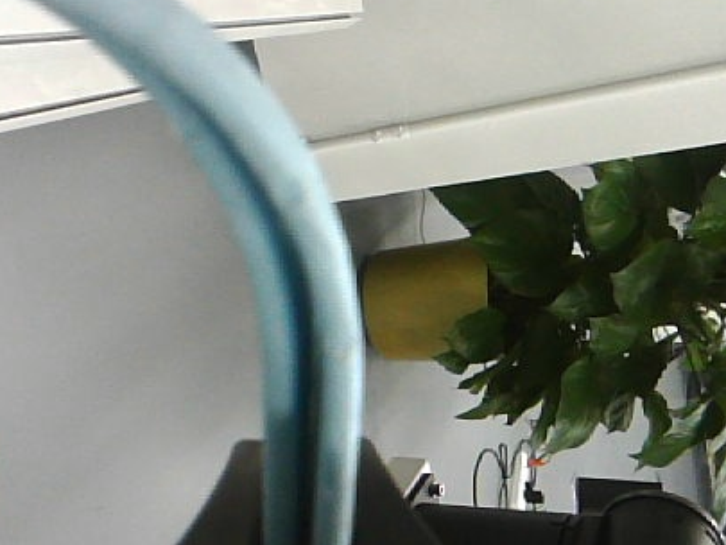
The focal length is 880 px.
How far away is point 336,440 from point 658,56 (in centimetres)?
141.9

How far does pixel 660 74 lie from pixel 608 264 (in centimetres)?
46.5

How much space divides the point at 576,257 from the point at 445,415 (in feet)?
2.331

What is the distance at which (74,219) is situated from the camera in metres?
1.291

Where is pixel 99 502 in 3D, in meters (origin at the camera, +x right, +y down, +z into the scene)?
(-0.383, 0.335, 1.273)

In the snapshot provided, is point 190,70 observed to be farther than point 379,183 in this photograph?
No

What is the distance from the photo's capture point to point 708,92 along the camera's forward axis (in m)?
1.383

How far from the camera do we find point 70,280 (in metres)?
1.270

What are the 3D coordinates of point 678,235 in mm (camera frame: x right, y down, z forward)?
(592, -69, 1727)

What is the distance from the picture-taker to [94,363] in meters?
1.293

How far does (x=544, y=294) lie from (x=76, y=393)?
0.973m

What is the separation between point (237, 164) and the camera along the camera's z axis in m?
0.085

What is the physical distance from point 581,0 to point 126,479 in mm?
1020

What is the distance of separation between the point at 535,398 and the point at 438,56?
31.07 inches

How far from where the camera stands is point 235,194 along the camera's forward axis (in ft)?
0.283

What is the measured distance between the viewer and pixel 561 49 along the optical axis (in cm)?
145.6

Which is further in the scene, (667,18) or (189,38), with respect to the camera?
(667,18)

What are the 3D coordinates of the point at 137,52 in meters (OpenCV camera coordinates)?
(-0.020, -0.020, 0.080)

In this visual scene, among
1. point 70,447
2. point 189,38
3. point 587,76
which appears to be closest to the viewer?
point 189,38

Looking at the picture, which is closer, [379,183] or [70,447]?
[70,447]

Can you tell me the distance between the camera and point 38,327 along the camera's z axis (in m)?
1.208

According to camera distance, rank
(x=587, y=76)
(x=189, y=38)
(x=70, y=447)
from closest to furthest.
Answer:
(x=189, y=38)
(x=70, y=447)
(x=587, y=76)

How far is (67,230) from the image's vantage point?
127.4 centimetres
